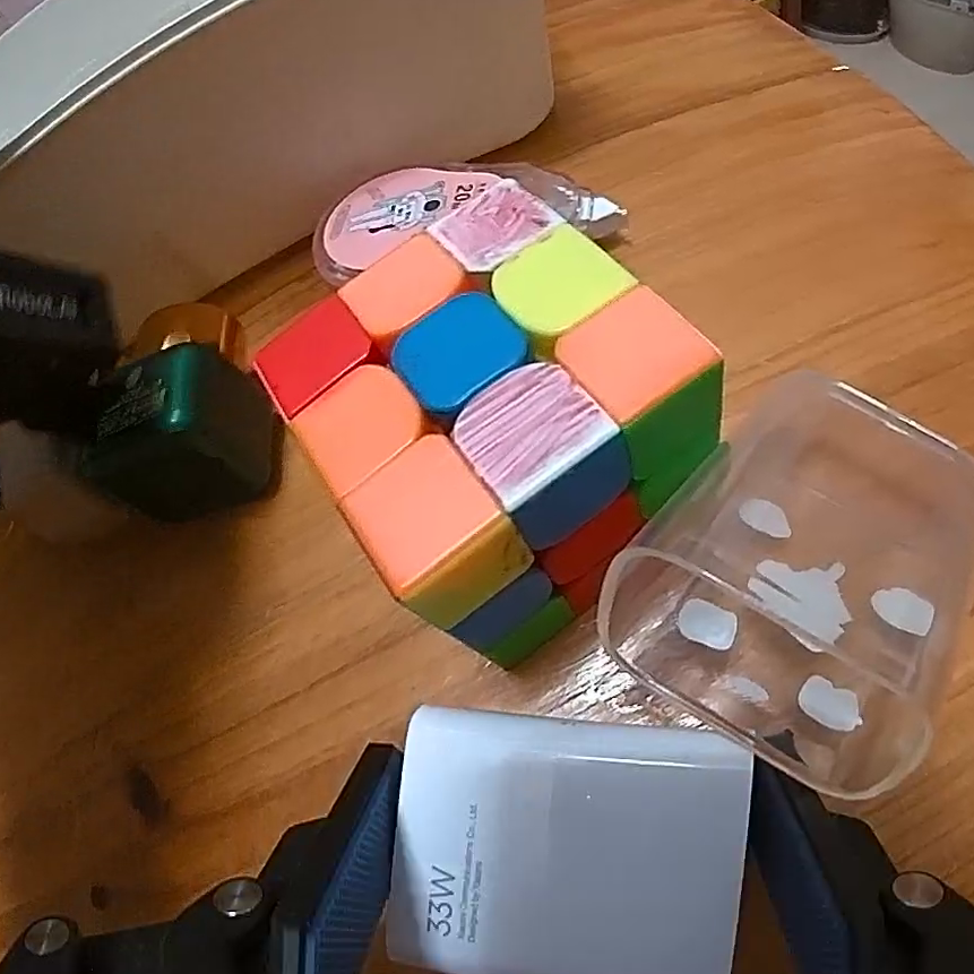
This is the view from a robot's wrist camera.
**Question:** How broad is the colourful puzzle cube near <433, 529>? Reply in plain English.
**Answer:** The colourful puzzle cube near <433, 529> measures 1.7 centimeters across.

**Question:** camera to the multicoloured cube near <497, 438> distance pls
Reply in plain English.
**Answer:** The camera sees the multicoloured cube near <497, 438> at a depth of 8.8 centimeters.

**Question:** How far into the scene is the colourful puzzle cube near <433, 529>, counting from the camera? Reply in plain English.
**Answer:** The estimated depth of the colourful puzzle cube near <433, 529> from the camera is 8.5 centimeters.

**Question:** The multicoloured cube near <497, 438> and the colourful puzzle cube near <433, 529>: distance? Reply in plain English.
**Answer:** The 3D distance between the multicoloured cube near <497, 438> and the colourful puzzle cube near <433, 529> comes to 1.4 centimeters.

